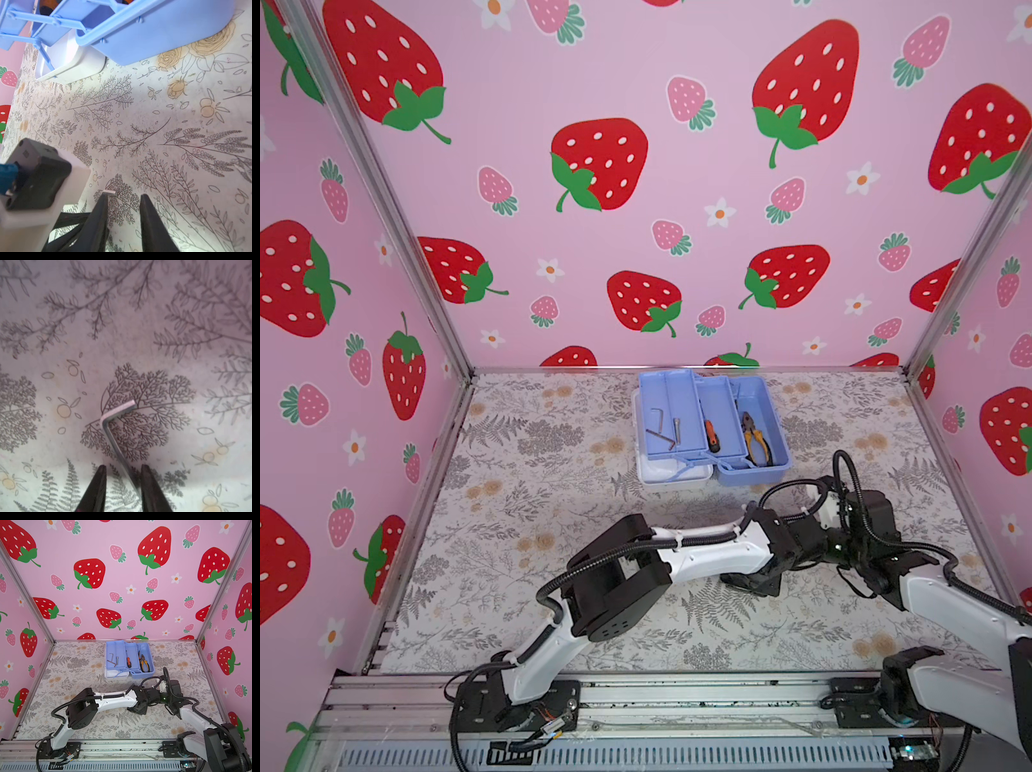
In its own frame, the gripper should go toward the silver L-shaped hex key at (116,412) by 0 cm left and 4 cm up.
The fingertips would draw level with the silver L-shaped hex key at (116,412) after a forward move of 1 cm.
